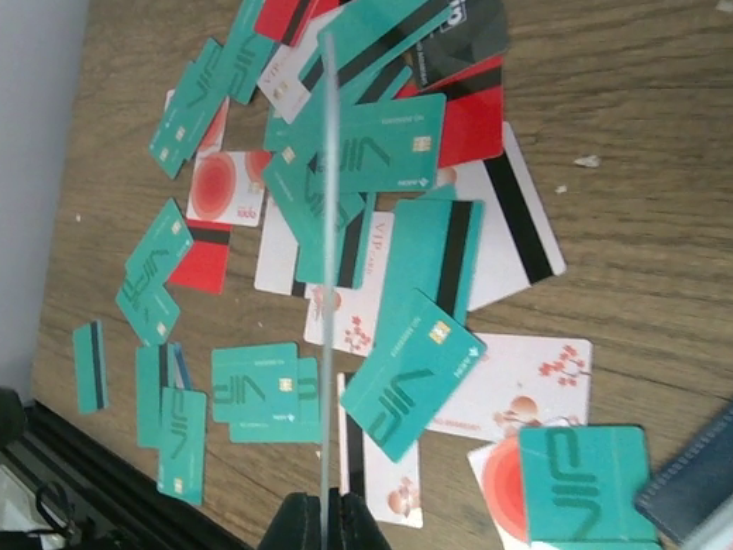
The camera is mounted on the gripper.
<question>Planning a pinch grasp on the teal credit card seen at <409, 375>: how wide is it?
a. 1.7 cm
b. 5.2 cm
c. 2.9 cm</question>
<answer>b</answer>
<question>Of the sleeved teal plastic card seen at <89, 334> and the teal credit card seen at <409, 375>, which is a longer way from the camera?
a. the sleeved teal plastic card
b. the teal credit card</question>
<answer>a</answer>
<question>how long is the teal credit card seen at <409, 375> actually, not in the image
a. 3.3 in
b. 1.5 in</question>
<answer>a</answer>
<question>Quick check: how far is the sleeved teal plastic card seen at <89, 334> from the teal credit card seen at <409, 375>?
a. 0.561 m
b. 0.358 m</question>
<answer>b</answer>
